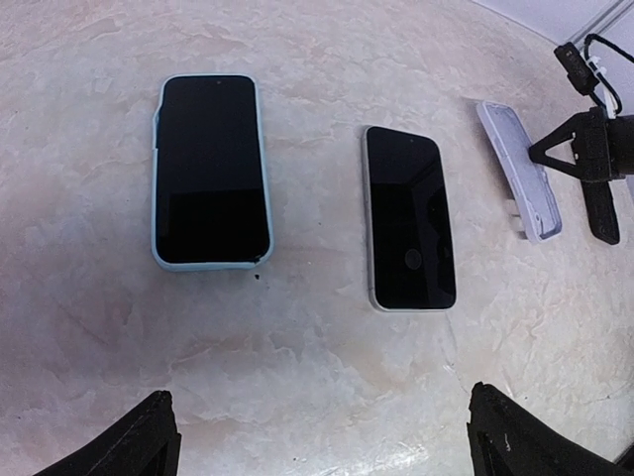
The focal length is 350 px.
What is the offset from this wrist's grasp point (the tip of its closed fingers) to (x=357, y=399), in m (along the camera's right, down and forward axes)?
(0.024, 0.054, 0.118)

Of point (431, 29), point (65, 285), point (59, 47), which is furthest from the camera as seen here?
point (431, 29)

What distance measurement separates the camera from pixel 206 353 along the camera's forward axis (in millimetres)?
195

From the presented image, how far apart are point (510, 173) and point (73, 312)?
36.8 centimetres

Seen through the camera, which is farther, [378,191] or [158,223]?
[378,191]

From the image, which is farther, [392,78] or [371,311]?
[392,78]

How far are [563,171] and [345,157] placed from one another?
0.223 metres

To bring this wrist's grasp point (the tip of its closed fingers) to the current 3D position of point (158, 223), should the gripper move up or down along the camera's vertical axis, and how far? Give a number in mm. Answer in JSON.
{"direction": "up", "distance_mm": 60}

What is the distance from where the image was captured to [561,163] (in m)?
0.284

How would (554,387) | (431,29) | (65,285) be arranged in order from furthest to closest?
1. (431,29)
2. (554,387)
3. (65,285)

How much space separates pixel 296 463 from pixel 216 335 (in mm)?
96

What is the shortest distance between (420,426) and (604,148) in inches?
10.79

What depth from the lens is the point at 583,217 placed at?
0.354 metres

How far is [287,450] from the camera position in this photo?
19.0 cm

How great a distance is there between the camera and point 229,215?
0.213 meters

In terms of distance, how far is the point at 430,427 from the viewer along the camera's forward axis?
219 mm

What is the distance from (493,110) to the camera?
31.5 centimetres

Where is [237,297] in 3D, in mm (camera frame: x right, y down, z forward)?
(-50, 36, 211)

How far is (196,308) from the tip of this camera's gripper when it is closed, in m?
0.131

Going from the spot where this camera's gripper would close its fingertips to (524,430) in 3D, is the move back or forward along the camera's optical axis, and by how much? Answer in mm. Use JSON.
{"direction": "back", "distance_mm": 31}

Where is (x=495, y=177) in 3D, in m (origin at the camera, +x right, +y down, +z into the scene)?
(0.177, -0.061, 0.315)

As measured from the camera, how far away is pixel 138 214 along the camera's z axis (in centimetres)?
20.7

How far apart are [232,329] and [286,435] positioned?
7.5cm

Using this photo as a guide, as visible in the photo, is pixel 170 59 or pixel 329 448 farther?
pixel 170 59

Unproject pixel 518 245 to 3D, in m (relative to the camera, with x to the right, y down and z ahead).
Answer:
(0.191, 0.007, 0.297)

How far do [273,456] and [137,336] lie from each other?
11.1 centimetres

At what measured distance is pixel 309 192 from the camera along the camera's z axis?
0.248m
